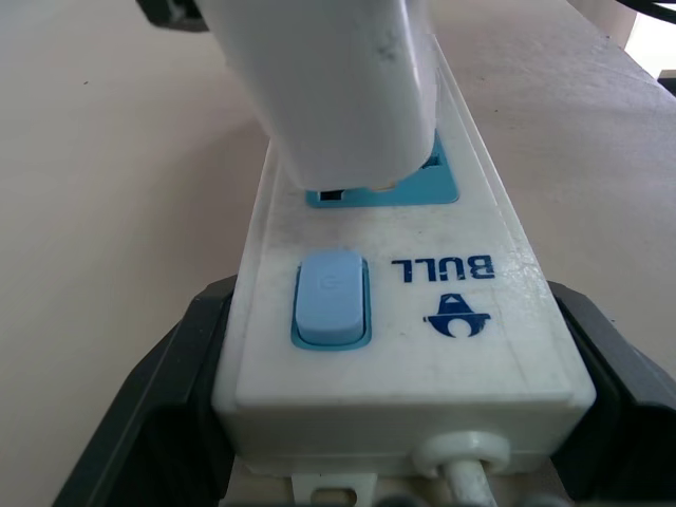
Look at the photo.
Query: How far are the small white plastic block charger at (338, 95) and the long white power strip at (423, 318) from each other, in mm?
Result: A string stretched from the small white plastic block charger at (338, 95) to the long white power strip at (423, 318) would measure 38 millimeters.
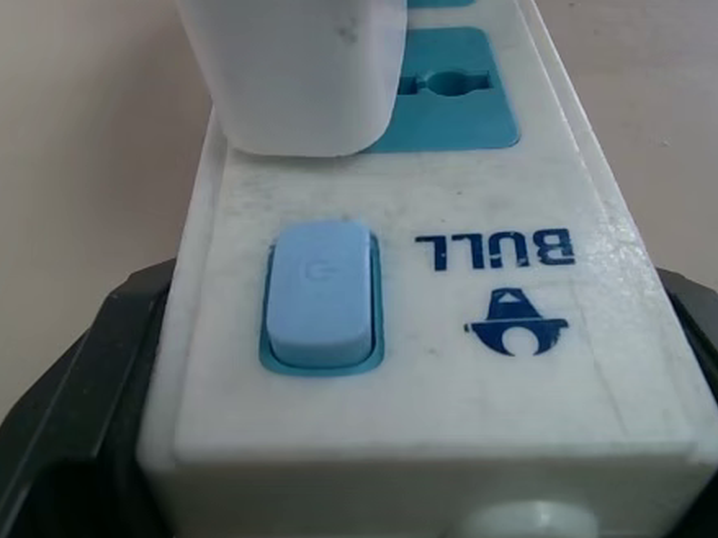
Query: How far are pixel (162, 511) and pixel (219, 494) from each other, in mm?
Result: A string stretched from pixel (162, 511) to pixel (219, 494) would measure 8 millimeters.
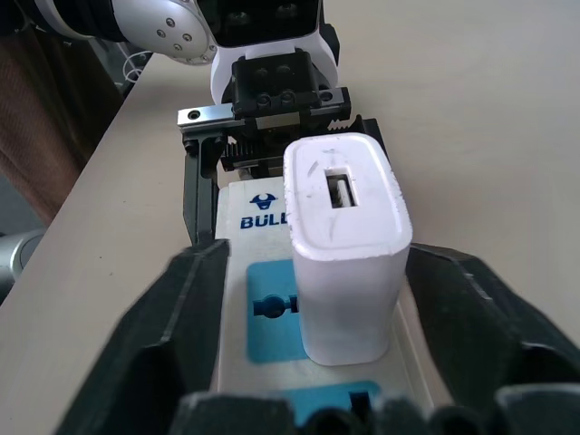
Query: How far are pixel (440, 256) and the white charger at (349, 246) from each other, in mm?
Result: A string stretched from pixel (440, 256) to the white charger at (349, 246) would measure 27 millimeters.
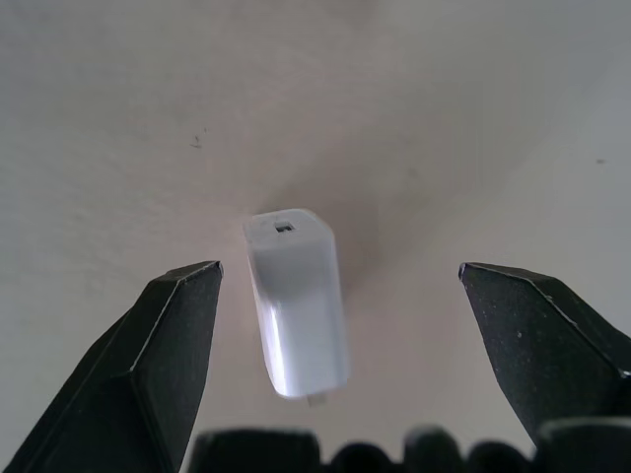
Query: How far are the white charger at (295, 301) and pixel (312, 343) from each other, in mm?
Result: A string stretched from the white charger at (295, 301) to pixel (312, 343) would measure 14 millimeters.
